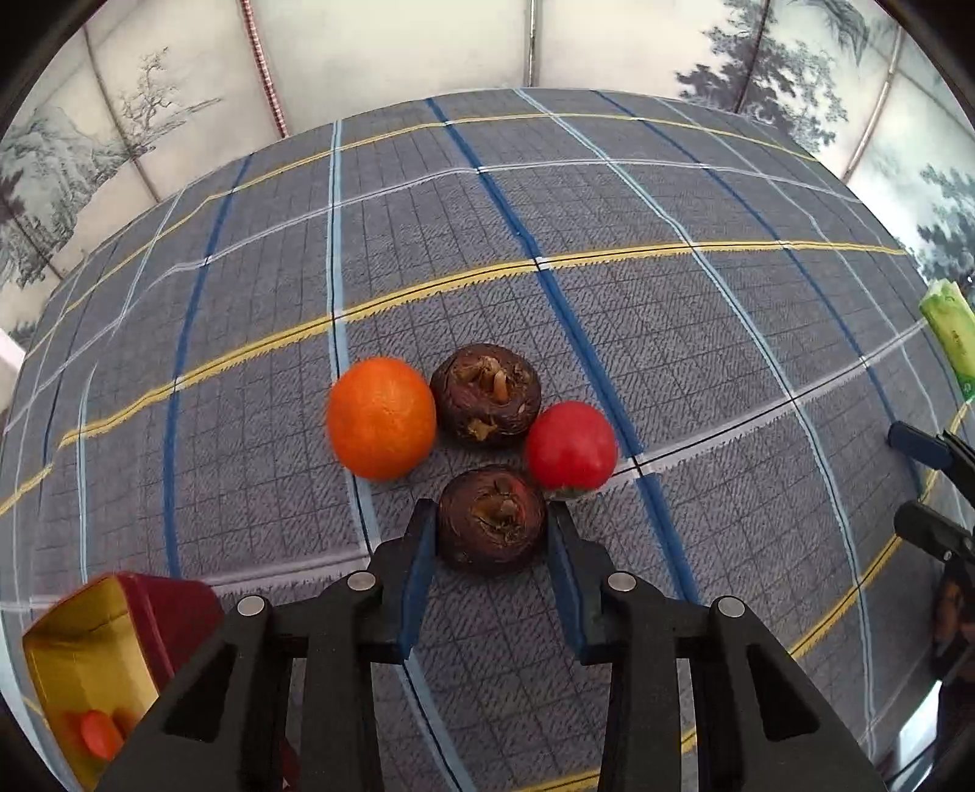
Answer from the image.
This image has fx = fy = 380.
> Ignore everything else; how wide is the dark brown fruit seen at x=492, y=515 (inches)? Answer in JSON.
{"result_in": 1.2}
> Estimate the camera's range to the dark brown fruit seen at x=492, y=515. (in inches) Answer in JSON.
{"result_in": 4.0}
> Give the 3D distance separating the red fruit seen at x=570, y=449 and the dark brown fruit seen at x=492, y=515. (in inches) Answer in JSON.
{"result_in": 1.2}
> How far away from the viewer does the red fruit seen at x=570, y=449 sit (inches)? Answer in JSON.
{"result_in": 4.3}
